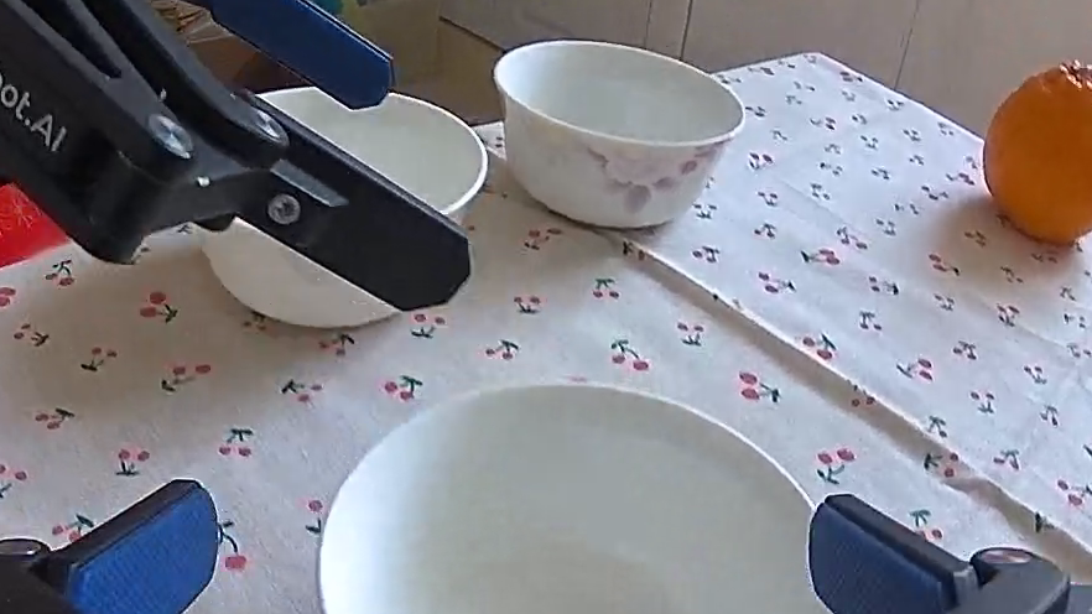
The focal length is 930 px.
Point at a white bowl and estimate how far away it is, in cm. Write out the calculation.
Position in the image: (640, 167)
Opposite edges: (504, 119), (719, 153)
Apparent size = √((719 − 504)² + (153 − 119)²) = 218 px
True size ≈ 8.8 cm
Distance = focal length × true size ÷ apparent size = 930 × 8.8 ÷ 218 = 37.5 cm
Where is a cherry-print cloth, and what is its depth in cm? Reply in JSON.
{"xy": [846, 301], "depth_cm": 37.5}
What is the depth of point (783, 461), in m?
0.295
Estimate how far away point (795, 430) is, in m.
0.307
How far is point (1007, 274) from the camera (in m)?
0.408
